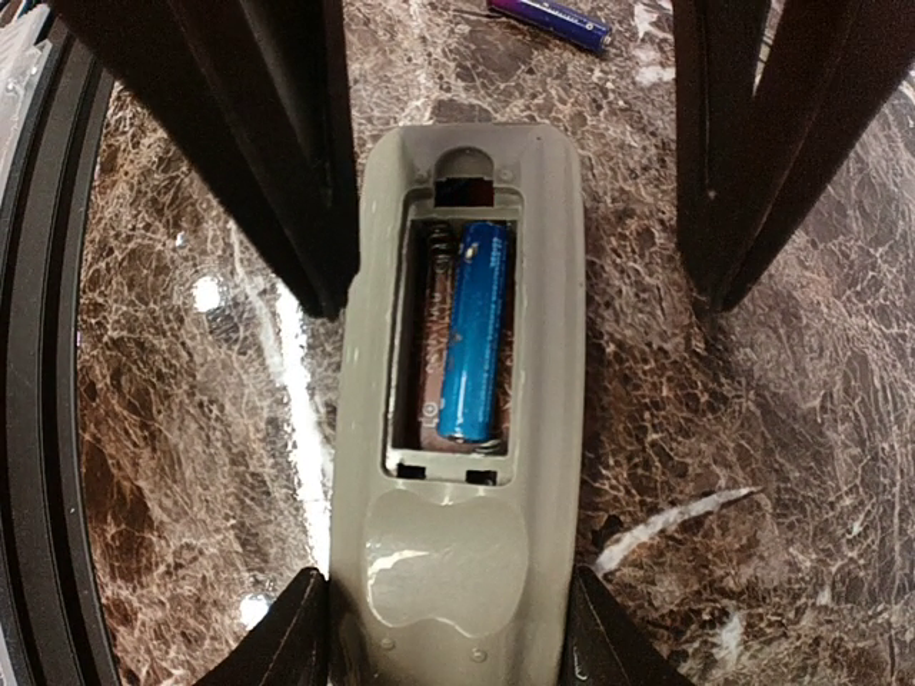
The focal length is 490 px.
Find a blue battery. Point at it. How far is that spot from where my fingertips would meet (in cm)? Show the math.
Where the fingertips would meet: at (445, 592), depth ≈ 9.4 cm
Blue battery: at (468, 386), depth ≈ 9.0 cm
Ahead = object depth − fingertip depth = 9.0 − 9.4 = -0.4 cm
Right of the fingertips ≈ 0.4 cm
Down from the fingertips ≈ -4.4 cm
Straight-line distance = √(ahead² + right² + down²) = √((-0.4)² + 0.4² + (-4.4)²) = 4.4 cm
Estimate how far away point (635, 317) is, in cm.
11.3
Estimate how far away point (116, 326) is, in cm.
12.3
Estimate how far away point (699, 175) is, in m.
0.06
